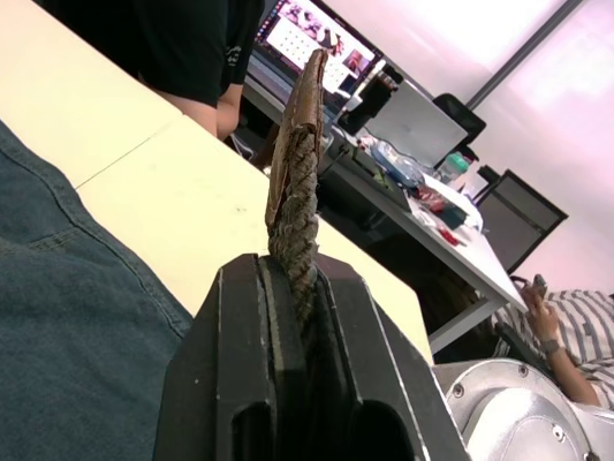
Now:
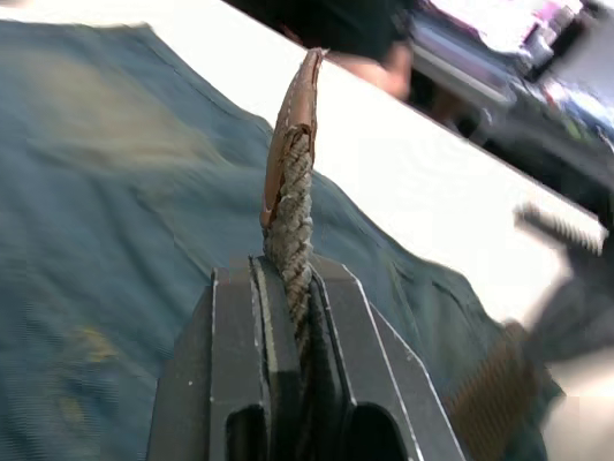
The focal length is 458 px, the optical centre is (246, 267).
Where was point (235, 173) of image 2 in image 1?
[1, 254]
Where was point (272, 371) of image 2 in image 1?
on the gripper
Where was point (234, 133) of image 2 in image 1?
[13, 189]
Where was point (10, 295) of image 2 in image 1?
out of view
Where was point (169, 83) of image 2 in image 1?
out of view
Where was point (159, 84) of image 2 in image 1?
out of view
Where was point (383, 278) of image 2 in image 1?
hidden
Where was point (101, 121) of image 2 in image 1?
out of view
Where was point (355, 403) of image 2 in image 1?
on the gripper
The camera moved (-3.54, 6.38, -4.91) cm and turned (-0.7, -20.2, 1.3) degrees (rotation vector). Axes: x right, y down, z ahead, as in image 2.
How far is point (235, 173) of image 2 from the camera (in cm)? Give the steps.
Same point in image 1: (1, 254)
Lens distortion: small
With the camera's turn undone = (1, 254) rotated by (0.7, 20.2, -1.3) degrees = (182, 253)
Shift in y = 253 - 173 = 80 px
Pixels from centre = 253 - 267 = -14 px
Depth = (focal length * move down - pixels from centre * move ahead) / shift = (458 * 6.38 - (-14) * (-4.91)) / 80 = (2922.04 - 68.74) / 80 = 2853.3 / 80 = 35.7 cm
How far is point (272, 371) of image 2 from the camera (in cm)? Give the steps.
Same point in image 1: it moves with the camera, so can't triangulate
Estimated depth ≈ 6.3 cm
